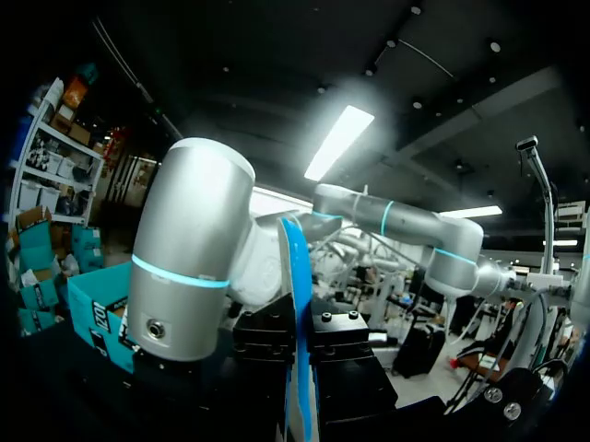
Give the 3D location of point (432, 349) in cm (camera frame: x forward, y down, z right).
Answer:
(139.7, 130.7, 140.2)

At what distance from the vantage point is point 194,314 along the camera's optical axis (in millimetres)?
122

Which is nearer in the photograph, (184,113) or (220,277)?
(220,277)

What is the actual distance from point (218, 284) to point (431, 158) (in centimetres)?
335.4

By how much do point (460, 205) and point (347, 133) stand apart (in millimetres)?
3243

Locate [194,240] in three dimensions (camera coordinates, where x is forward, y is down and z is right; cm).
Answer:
(12.4, 1.0, -7.5)

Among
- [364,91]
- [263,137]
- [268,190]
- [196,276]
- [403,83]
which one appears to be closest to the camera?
[196,276]

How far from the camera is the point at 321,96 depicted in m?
1.995

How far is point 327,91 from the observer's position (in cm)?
189.0

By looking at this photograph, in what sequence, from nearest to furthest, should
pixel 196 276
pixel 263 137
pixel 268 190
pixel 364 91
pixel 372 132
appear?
pixel 196 276 < pixel 364 91 < pixel 372 132 < pixel 263 137 < pixel 268 190

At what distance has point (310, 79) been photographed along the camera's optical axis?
1769 mm

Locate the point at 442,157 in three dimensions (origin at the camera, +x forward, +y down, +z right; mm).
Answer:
(2287, -1063, 2201)

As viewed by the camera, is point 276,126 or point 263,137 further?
point 263,137

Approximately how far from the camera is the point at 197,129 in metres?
3.305

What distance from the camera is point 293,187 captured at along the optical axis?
480.7 centimetres

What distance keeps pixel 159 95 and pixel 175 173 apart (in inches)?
155.07

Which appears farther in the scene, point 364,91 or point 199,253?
point 364,91

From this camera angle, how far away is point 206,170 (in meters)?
0.128

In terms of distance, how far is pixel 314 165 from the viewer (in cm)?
279.8

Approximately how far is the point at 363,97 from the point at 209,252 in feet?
7.809

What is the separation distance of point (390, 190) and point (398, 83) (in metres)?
2.775

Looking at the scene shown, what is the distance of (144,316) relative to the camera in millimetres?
100

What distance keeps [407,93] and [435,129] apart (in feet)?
1.579
